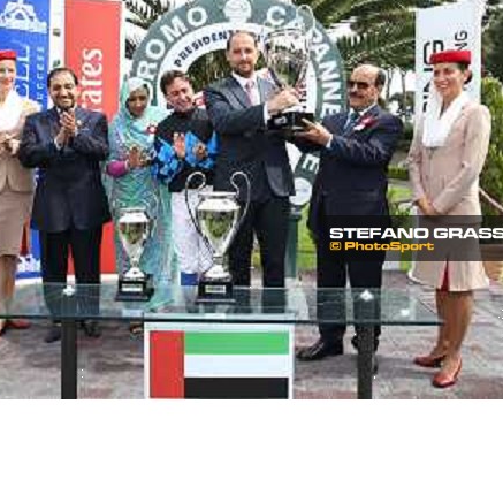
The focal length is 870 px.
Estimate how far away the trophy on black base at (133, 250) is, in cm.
295.5
